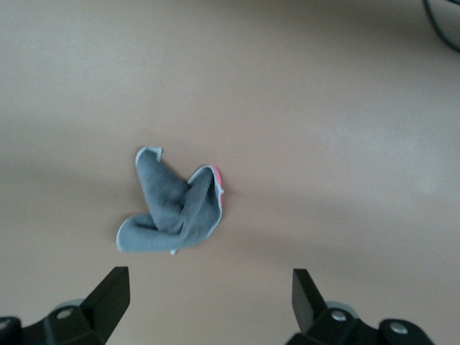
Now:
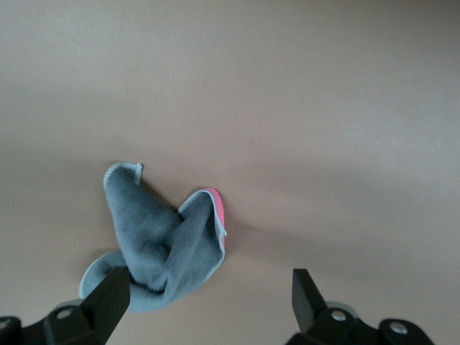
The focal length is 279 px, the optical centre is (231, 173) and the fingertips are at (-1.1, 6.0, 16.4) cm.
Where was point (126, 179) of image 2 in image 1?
[152, 157]
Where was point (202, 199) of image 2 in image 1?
[205, 172]
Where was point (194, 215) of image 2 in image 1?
[200, 183]
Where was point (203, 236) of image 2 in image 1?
[206, 200]
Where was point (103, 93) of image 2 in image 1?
[136, 99]
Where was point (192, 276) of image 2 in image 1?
[198, 230]
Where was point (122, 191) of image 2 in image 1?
[150, 165]
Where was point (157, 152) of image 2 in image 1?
[173, 140]
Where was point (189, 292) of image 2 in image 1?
[196, 242]
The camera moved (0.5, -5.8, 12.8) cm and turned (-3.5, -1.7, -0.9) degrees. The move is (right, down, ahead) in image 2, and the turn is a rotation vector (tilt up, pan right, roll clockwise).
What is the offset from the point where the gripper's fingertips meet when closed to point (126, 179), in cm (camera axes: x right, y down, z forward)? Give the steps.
In image 1: (152, 157)
Lens distortion: small
Corrected for the turn = (152, 157) rotated by (3.5, 1.7, 0.9) degrees = (161, 139)
Shift in y = 139 − 179 = -40 px
Pixels from centre = 139 − 173 = -34 px
Depth = (focal length × move down − pixels from centre × move ahead) / shift = (279 × (-5.8) − (-34) × 12.8) / (-40) = (-1618.2 − (-435.2)) / (-40) = -1183 / (-40) = 29.6 cm
Right of the camera = (x − centre x) × depth / focal length = (126 − 231) × 29.6 / 279 = -11.1 cm
Down from the camera = (y − centre y) × depth / focal length = (179 − 173) × 29.6 / 279 = 0.6 cm
From the fingertips = (right, down, depth) − fingertips = (-11.1, 0.6, 29.6) − (-1.1, 6.0, 16.4) = (-10.0, -5.4, 13.2) cm
Between the fingers? no
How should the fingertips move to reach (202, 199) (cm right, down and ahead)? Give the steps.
In image 1: (205, 172)
Lens distortion: small
Corrected for the turn = (205, 172) rotated by (3.5, 1.7, 0.9) degrees = (213, 155)
Shift in y = 155 − 199 = -44 px
Pixels from centre = 155 − 173 = -18 px
Depth = (focal length × move down − pixels from centre × move ahead) / shift = (279 × (-5.8) − (-18) × 12.8) / (-44) = (-1618.2 − (-230.4)) / (-44) = -1387.8 / (-44) = 31.5 cm
Right of the camera = (x − centre x) × depth / focal length = (202 − 231) × 31.5 / 279 = -3.3 cm
Down from the camera = (y − centre y) × depth / focal length = (199 − 173) × 31.5 / 279 = 2.9 cm
From the fingertips = (right, down, depth) − fingertips = (-3.3, 2.9, 31.5) − (-1.1, 6.0, 16.4) = (-2.2, -3.1, 15.1) cm
Between the fingers? no
